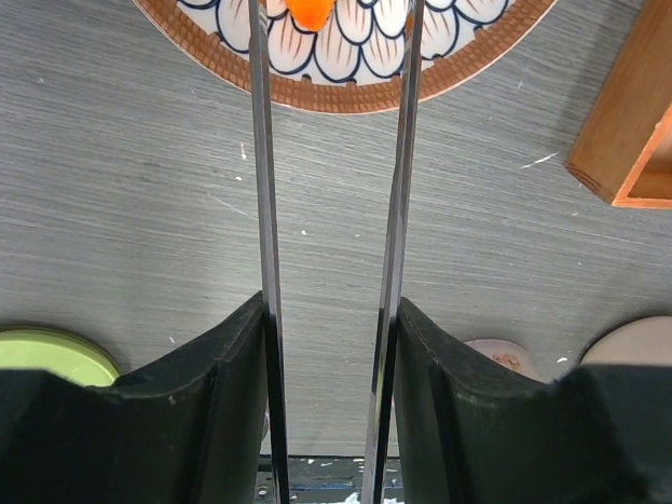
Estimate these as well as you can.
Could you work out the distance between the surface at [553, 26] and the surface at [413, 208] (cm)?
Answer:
12.6 cm
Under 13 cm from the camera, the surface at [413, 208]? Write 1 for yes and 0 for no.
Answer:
0
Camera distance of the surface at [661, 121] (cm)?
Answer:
21.1 cm
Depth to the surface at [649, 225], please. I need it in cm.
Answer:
32.2 cm
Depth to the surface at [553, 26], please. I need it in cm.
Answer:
22.2 cm
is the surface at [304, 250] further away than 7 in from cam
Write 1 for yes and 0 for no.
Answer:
1
